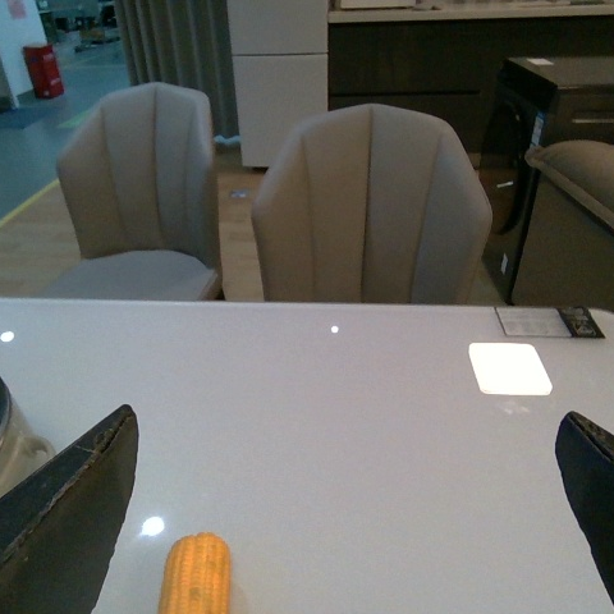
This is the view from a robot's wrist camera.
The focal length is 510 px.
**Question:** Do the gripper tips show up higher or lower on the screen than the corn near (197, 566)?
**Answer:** higher

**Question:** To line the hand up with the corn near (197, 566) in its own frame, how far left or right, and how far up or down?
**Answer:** 0.089 metres to the left and 0.283 metres down

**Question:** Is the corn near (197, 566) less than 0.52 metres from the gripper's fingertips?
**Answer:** yes

